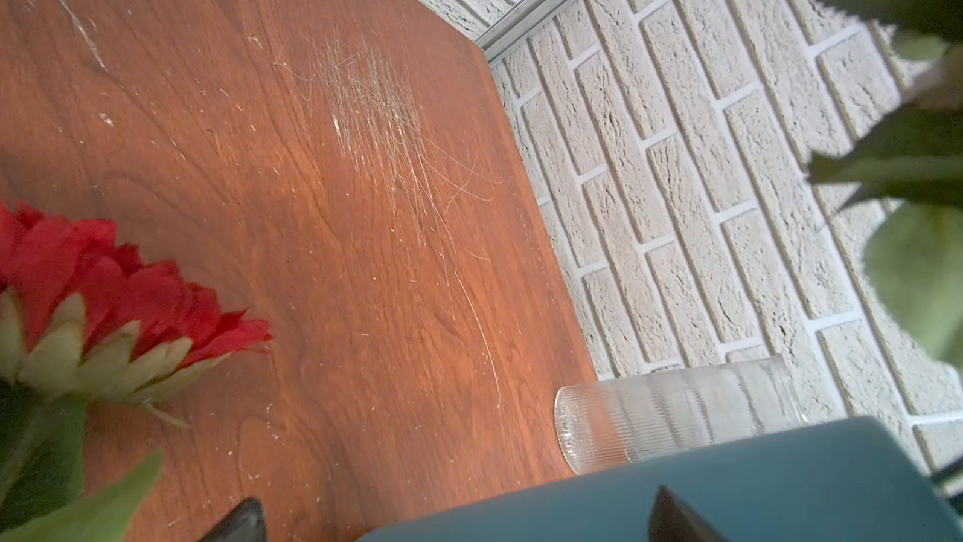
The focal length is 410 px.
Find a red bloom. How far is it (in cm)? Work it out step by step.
Pixel: (81, 321)
Opposite edges: (52, 394), (93, 219)
Size in pixels = √((93 - 52)² + (394 - 219)²) = 180 px
Real size ≈ 4.6 cm
Distance = focal length · real size / size in pixels = 410 · 4.6 / 180 = 10.5 cm
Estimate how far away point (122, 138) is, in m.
0.185
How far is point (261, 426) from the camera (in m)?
0.192
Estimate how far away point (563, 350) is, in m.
0.498
